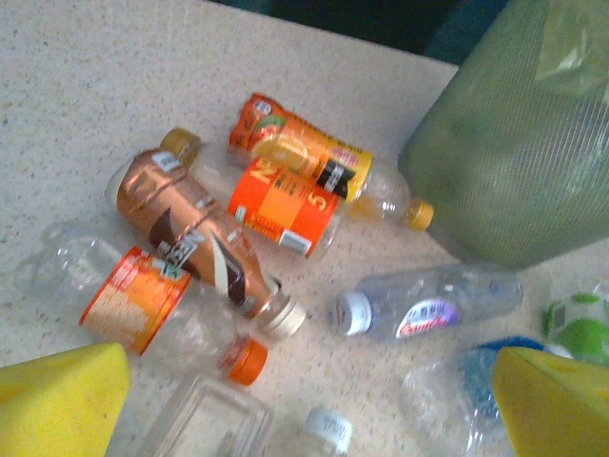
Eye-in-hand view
Tell which of the brown Nescafe bottle at x=193, y=233 and the orange-label bottle at x=276, y=202 is physically bigger. Tell me briefly.
Larger one: the brown Nescafe bottle.
What's the distance to the brown Nescafe bottle at x=193, y=233 from the camera position (cm)? No need to be exact. Tell me briefly.
Somewhere near 25 centimetres.
What width must the gripper clear to close on the brown Nescafe bottle at x=193, y=233 (cm)? No need to be exact. Tell me briefly.
Somewhere near 5 centimetres.
The orange-label bottle at x=276, y=202 width (cm)? No need to be exact. Tell me briefly.
It's about 5 centimetres across.
